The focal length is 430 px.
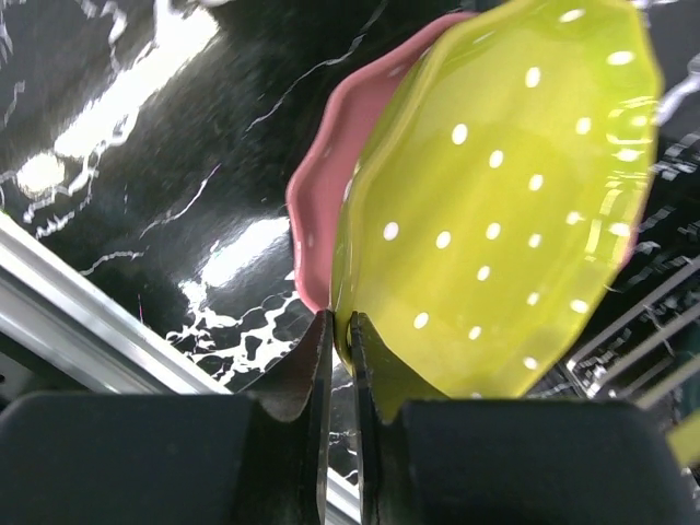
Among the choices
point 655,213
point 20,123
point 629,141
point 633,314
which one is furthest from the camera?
point 633,314

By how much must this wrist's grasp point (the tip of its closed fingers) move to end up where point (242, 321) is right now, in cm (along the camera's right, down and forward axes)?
(-6.0, 1.2, 9.3)

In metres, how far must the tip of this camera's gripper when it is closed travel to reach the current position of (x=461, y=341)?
0.10

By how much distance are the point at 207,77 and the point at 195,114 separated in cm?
1.7

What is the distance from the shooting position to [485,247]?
0.22 metres

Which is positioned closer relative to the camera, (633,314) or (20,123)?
(20,123)

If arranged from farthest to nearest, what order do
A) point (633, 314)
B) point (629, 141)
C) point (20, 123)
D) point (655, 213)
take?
point (633, 314), point (655, 213), point (629, 141), point (20, 123)

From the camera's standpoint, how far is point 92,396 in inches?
1.34

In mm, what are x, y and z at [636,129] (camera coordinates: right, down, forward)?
(139, -67, 206)

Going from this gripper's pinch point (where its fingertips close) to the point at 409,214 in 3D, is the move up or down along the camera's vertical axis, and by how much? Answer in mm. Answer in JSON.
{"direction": "up", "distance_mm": 42}

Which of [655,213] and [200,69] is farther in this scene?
[655,213]

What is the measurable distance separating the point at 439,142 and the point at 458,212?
3.6cm

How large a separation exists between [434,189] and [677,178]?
181 mm

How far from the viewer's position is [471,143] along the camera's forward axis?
0.630ft

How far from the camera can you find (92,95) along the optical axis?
184 millimetres

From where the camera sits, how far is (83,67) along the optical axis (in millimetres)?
180

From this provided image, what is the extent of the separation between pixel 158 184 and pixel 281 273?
0.252ft

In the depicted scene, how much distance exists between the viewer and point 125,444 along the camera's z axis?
0.103 ft

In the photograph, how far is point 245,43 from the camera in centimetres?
18.8

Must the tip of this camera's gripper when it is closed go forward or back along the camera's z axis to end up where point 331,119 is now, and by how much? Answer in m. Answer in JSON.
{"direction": "forward", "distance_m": 0.044}

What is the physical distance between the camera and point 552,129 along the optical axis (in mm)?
204

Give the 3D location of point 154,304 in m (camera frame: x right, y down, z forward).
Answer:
(-0.106, 0.021, 0.229)

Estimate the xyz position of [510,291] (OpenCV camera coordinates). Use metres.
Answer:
(0.087, 0.014, 0.233)

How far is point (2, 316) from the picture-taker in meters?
0.21

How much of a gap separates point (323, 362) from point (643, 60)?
0.20 metres

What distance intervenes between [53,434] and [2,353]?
0.25 metres

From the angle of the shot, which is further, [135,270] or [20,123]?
[135,270]
